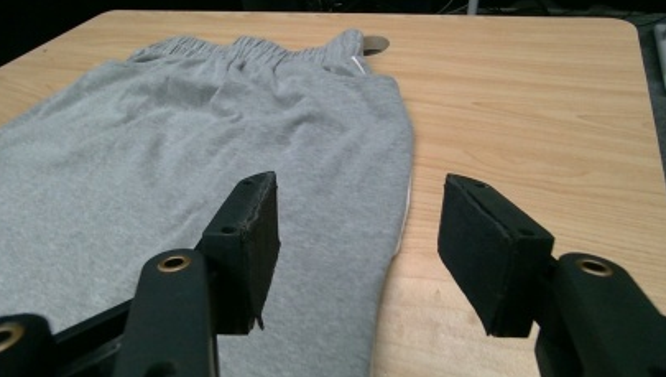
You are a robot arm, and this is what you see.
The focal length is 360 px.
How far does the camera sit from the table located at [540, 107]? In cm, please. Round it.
28 cm
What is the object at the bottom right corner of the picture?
It is one of the gripper's black fingers.
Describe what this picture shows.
A gray piece of clothing with a gathered waistband lies on a light wooden table, with the two black fingers of a gripper in the foreground.
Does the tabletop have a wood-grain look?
Yes, it does.
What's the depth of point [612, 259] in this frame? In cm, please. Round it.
19 cm
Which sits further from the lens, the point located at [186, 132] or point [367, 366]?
the point located at [186, 132]
